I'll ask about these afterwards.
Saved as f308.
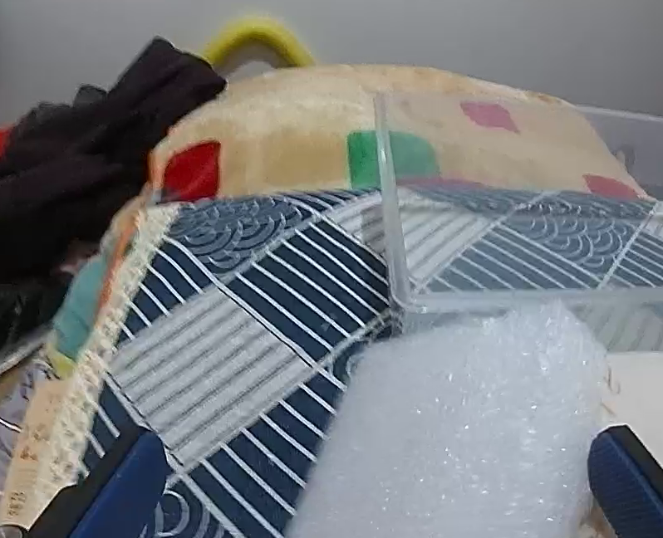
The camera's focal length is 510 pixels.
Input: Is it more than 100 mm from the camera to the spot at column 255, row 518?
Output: yes
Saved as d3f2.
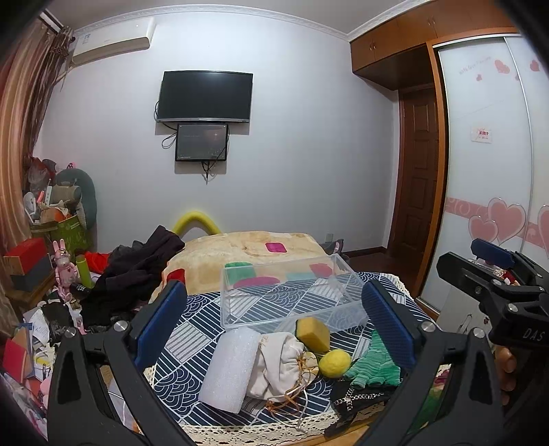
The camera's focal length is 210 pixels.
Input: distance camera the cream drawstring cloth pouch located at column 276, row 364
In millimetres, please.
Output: Estimated at 218 mm.
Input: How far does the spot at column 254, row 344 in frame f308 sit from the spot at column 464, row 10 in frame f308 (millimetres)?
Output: 1533 mm or so.
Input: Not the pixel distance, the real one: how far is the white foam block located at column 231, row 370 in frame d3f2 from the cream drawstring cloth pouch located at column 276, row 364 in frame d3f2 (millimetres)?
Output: Estimated: 57 mm.
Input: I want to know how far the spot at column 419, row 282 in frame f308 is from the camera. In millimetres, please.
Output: It's about 258 mm away.
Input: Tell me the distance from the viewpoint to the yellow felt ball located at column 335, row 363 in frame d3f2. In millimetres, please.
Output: The camera is 236 mm from the yellow felt ball located at column 335, row 363 in frame d3f2.
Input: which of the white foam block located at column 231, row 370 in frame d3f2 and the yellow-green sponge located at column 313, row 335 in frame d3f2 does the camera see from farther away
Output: The yellow-green sponge, it's more distant.
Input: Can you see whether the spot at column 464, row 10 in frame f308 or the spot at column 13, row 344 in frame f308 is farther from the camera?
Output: I think the spot at column 464, row 10 in frame f308.
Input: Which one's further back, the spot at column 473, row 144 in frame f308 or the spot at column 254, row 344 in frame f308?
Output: I'd go with the spot at column 473, row 144 in frame f308.
